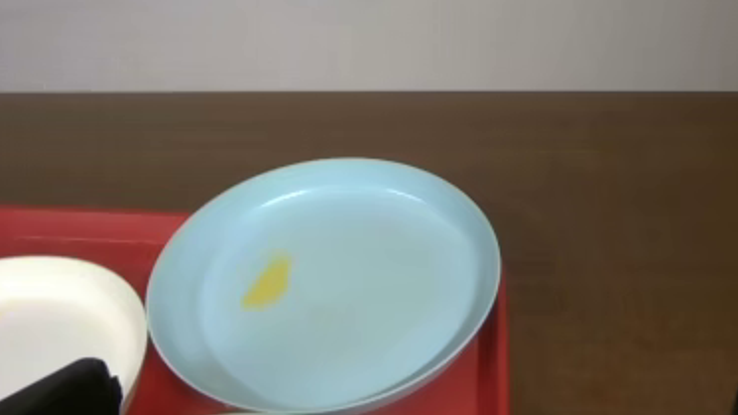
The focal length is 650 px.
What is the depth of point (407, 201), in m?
0.413
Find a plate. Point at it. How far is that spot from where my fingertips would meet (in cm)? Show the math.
Where the fingertips would meet: at (419, 395), depth ~ 9.5 cm
Plate: at (328, 273), depth ~ 37.1 cm
Ahead = object depth - fingertip depth = 37.1 - 9.5 = 27.6 cm
Right of the fingertips ~ -5.3 cm
Down from the fingertips ~ 3.1 cm
Total distance = sqrt(ahead**2 + right**2 + down**2) = sqrt(27.6**2 + (-5.3)**2 + 3.1**2) = 28.3 cm
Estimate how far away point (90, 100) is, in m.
0.636
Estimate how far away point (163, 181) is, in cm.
48.9
